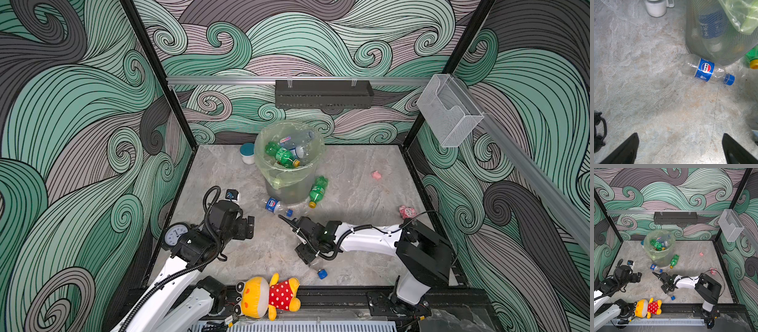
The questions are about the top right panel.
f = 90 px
In the left-right direction, the blue-labelled bottle at (705, 70) is displaced from the claw by 7.4cm right.
For the fingertips to be even with the blue-labelled bottle at (705, 70), the arm must advance 18.3cm.
